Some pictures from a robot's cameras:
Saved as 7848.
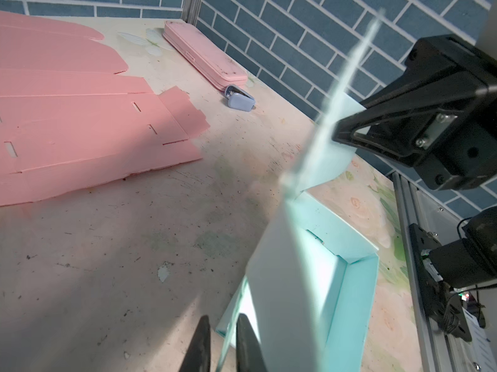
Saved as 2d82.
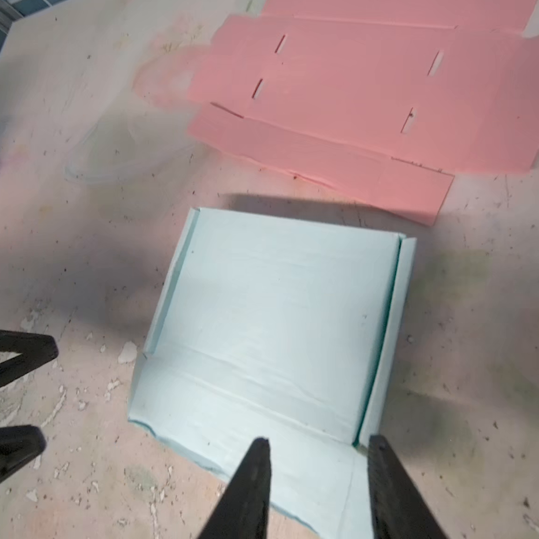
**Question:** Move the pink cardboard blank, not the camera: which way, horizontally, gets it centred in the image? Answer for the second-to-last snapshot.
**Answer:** right

